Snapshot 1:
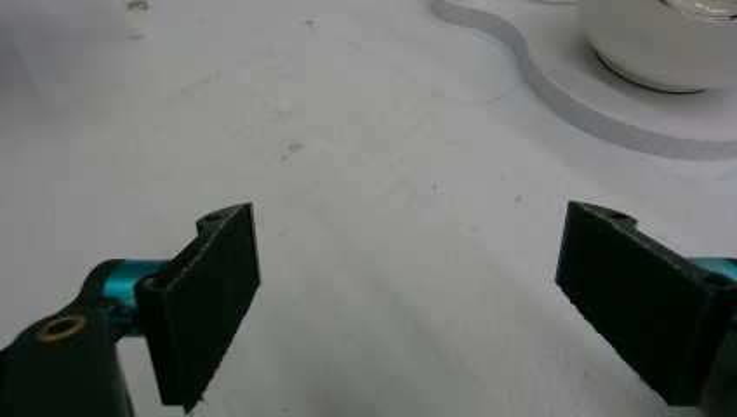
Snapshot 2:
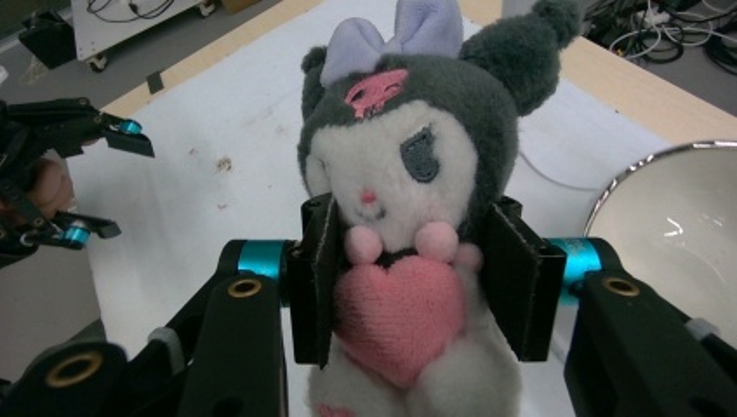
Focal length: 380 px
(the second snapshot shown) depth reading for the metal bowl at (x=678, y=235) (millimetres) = 259
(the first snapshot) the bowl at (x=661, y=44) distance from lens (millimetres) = 196
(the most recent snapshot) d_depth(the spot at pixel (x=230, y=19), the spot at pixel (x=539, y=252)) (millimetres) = 1579
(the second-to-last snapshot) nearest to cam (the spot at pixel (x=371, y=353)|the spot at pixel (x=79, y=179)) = spot at pixel (x=371, y=353)
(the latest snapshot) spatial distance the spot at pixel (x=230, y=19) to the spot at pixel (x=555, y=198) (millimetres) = 1747
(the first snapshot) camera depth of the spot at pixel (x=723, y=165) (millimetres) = 213
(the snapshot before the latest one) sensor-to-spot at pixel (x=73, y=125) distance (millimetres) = 232
